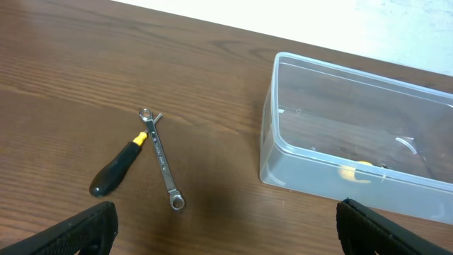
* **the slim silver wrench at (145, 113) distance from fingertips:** 297 mm.
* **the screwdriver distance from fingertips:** 221 mm.
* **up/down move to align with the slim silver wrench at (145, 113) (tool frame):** Down by 65 mm.
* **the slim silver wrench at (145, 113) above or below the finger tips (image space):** Above.
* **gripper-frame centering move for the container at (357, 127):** Right by 237 mm / down by 110 mm.
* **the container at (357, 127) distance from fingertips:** 402 mm.
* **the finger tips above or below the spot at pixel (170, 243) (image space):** Above.
